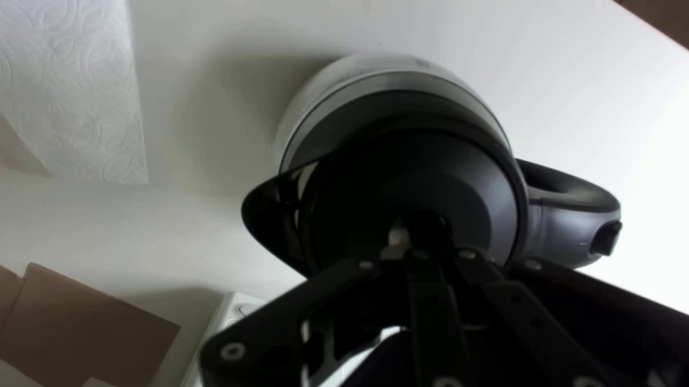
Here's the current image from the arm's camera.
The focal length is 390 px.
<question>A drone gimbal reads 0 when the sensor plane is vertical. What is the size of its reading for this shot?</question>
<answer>71°</answer>
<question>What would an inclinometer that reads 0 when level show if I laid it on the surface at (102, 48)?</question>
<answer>18°</answer>
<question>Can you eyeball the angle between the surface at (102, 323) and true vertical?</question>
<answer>88°</answer>
